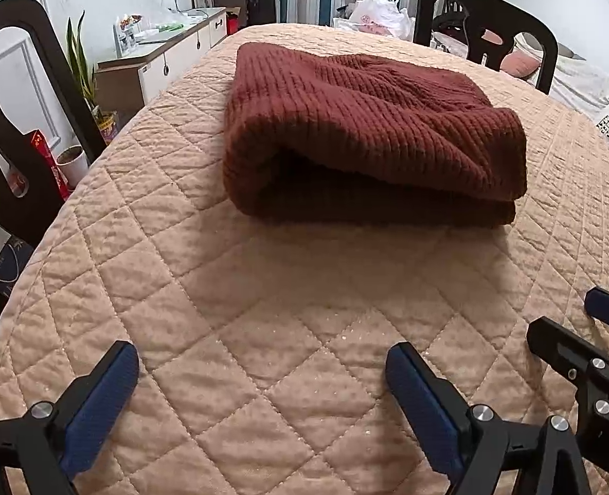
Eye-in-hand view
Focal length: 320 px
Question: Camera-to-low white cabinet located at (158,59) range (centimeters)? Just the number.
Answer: 134.1

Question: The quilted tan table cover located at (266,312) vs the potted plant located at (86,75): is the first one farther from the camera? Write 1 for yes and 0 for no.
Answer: 0

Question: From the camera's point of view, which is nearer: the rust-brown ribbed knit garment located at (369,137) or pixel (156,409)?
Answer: pixel (156,409)

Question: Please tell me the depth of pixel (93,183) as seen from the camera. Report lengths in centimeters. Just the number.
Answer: 16.0

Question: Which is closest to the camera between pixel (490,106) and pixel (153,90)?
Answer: pixel (490,106)

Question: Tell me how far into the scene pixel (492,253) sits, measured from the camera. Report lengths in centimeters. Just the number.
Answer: 16.1

